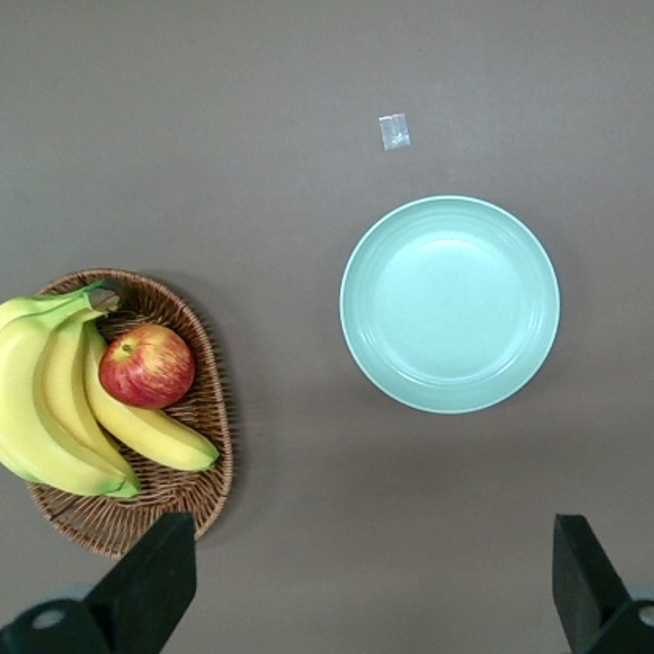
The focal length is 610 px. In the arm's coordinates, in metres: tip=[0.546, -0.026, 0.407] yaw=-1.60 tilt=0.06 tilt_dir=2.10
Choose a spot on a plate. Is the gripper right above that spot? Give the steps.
Plate: at (449, 290)
Going straight down, the gripper lands at: (426, 310)
Gap right in the image ≈ 0.021 m
Gap up in the image ≈ 0.018 m
Image right, in the arm's axes = (cos(yaw), sin(yaw)) = (cos(-1.60), sin(-1.60)) = (-0.029, -1.000)
Image up, in the arm's axes = (-sin(yaw), cos(yaw)) = (1.000, -0.029)
Move = gap right × image right + gap up × image up = 0.021 × (-0.029, -1.000) + 0.018 × (1.000, -0.029) = (0.017, -0.022) m
Target = tip + move = (0.546, -0.026) + (0.017, -0.022) = (0.563, -0.048) m
Distance to move = √(0.017² + (-0.022)²) = 0.028 m
Lined up (within 0.02 m)? 0.028 ≥ 0.02, so no
